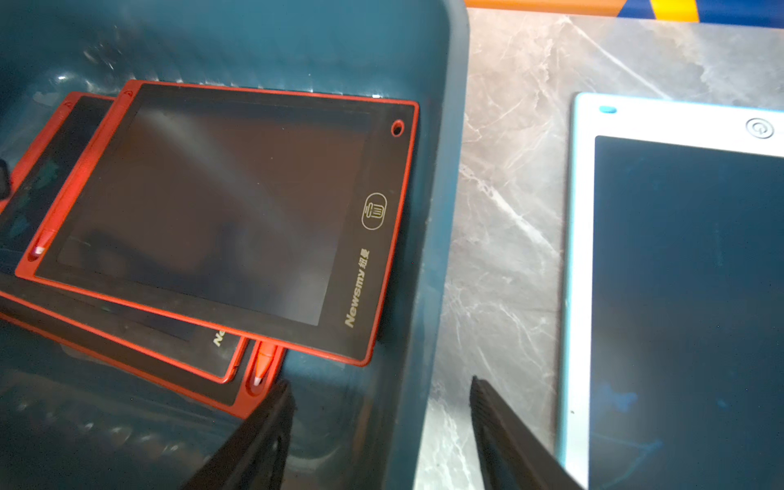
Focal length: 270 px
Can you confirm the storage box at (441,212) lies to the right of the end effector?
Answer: yes
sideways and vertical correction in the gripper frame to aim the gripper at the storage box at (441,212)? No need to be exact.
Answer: To center the storage box at (441,212) on the tool axis, the gripper moves 0.02 m to the right and 0.05 m up.
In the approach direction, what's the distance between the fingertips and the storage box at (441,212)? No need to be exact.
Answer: Measured along the approach axis, the fingertips are short of the storage box at (441,212) by 0.02 m.
